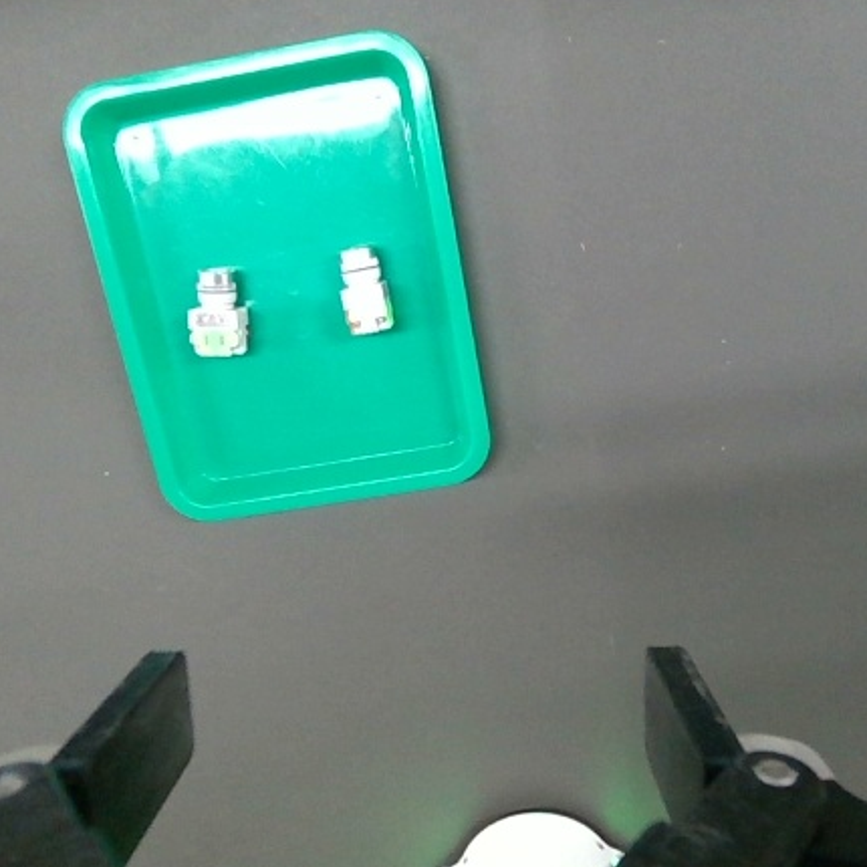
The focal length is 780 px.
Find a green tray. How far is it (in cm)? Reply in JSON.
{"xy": [259, 164], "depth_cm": 57.8}
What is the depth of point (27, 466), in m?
0.642
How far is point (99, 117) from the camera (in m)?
0.558
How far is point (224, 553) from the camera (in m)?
0.656
